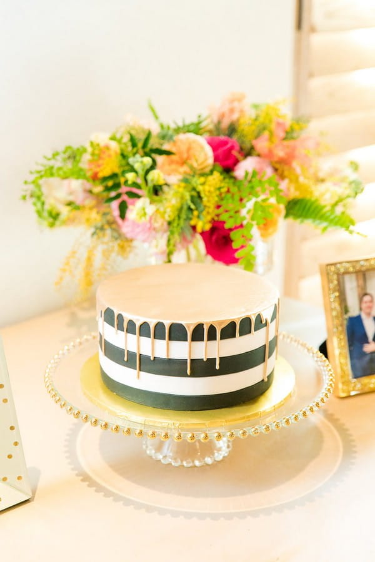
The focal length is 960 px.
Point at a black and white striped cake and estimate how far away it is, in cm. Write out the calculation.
Pixel: (187, 336)
Opposite edges: (99, 333), (275, 337)
Size in pixels = √((275 − 99)² + (337 − 333)²) = 176 px
Physical size ≈ 19.6 cm
Distance from the camera = focal length × physical size ÷ size in pixels = 960 × 19.6 ÷ 176 = 106.9 cm
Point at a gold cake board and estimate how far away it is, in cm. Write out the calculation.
Pixel: (185, 417)
Opposite edges: (86, 396), (283, 402)
Size in pixels = √((283 − 86)² + (402 − 396)²) = 197 px
Physical size ≈ 22.1 cm
Distance from the camera = focal length × physical size ÷ size in pixels = 960 × 22.1 ÷ 197 = 107.7 cm
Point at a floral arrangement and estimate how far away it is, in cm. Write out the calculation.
Pixel: (190, 188)
Opposite edges: (25, 198), (355, 168)
Size in pixels = √((355 − 25)² + (198 − 168)²) = 331 px
Physical size ≈ 47.1 cm
Distance from the camera = focal length × physical size ÷ size in pixels = 960 × 47.1 ÷ 331 = 136.6 cm
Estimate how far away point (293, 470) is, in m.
1.115
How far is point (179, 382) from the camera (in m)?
1.051
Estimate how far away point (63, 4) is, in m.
1.440
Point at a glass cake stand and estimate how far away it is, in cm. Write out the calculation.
Pixel: (192, 427)
Opposite edges: (57, 402), (324, 402)
Size in pixels = 324 − 57 = 267 px
Physical size ≈ 30.9 cm
Distance from the camera = focal length × physical size ÷ size in pixels = 960 × 30.9 ÷ 267 = 111.1 cm
